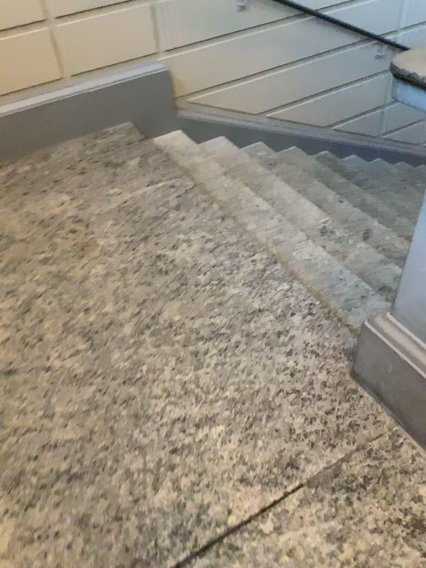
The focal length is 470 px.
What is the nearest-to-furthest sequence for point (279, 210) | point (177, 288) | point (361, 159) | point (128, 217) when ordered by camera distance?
1. point (177, 288)
2. point (128, 217)
3. point (279, 210)
4. point (361, 159)

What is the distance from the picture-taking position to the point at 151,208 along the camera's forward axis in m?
2.31

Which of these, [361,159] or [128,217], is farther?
[361,159]

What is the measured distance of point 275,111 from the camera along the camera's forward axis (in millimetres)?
3564

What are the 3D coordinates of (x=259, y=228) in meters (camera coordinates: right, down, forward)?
(0.23, -0.24, 2.33)

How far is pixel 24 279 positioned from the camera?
201cm

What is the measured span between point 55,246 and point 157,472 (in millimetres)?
1201

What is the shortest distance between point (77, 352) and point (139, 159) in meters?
1.35

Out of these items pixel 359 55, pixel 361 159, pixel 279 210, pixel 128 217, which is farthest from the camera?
pixel 361 159

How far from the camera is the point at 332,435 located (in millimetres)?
1396

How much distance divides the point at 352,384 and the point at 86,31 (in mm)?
2330

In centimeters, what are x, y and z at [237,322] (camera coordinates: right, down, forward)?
(9, 16, 175)

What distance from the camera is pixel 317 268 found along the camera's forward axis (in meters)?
2.14

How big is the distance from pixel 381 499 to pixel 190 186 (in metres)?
1.68

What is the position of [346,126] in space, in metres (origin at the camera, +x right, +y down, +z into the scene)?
(1.14, -1.29, 4.02)

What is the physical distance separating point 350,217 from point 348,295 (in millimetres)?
1026

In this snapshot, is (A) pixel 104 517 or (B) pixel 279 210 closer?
(A) pixel 104 517

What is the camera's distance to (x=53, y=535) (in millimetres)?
1259

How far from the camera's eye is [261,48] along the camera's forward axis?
126 inches

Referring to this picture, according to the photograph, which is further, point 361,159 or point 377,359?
point 361,159

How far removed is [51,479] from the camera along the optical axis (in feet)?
4.50

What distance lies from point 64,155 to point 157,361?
164 centimetres

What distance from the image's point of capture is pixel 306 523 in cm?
123
